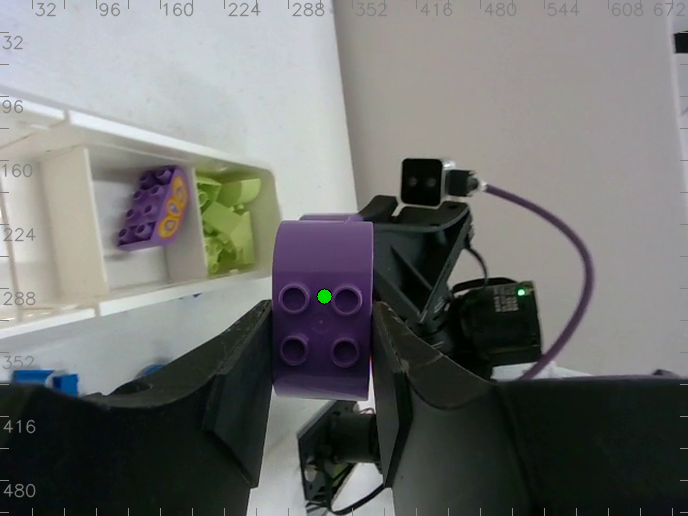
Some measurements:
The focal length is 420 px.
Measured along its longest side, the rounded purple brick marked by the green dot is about 6 cm.
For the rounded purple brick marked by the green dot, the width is 3 cm.
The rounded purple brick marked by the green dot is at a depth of 13 cm.
